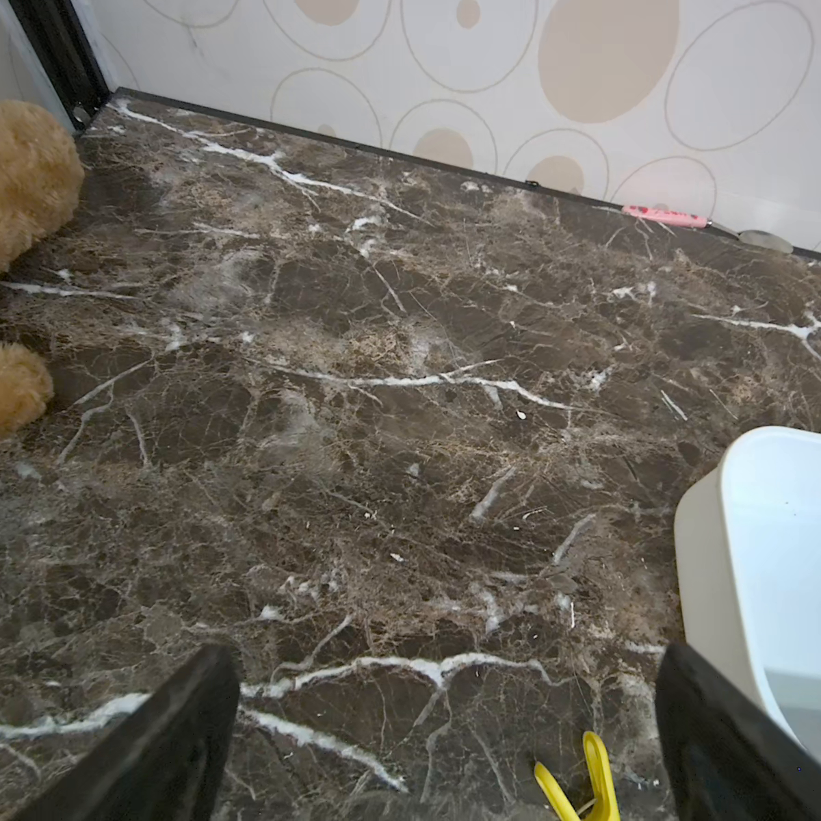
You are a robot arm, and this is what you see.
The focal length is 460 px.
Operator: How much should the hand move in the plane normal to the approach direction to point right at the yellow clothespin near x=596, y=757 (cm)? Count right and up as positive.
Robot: [7.5, -15.2]
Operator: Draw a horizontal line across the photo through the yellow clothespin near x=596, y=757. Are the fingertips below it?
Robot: no
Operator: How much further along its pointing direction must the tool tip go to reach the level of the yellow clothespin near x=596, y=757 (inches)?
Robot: 2.5
